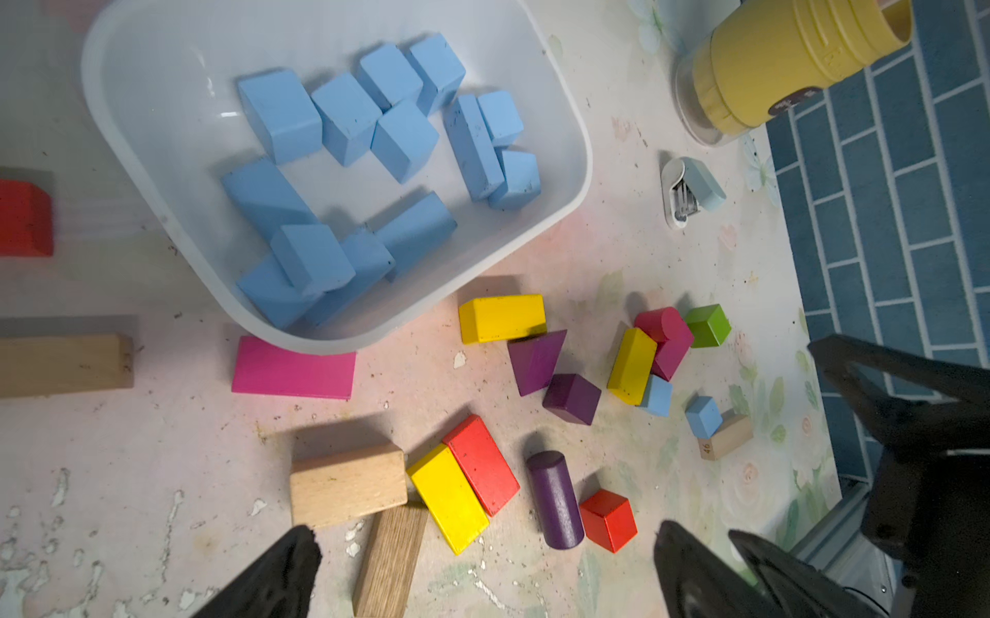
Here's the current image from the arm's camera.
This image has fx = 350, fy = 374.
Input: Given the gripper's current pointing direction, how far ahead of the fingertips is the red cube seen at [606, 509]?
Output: 4.8 inches
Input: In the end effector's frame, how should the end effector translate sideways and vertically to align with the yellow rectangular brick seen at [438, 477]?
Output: left: 1.2 inches, down: 3.6 inches
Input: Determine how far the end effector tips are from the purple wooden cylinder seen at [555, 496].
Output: 6.8 inches
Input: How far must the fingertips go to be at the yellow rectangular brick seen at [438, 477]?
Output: 5.4 inches
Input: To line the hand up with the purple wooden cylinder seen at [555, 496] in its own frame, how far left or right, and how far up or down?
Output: right: 2.0 inches, down: 4.9 inches
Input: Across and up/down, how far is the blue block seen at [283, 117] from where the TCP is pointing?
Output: left: 4.3 inches, up: 4.0 inches
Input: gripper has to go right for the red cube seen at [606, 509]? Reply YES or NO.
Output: YES
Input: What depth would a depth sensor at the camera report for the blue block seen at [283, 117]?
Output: 7.4 inches
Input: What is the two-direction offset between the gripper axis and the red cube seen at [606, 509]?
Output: right: 3.8 inches, down: 6.0 inches
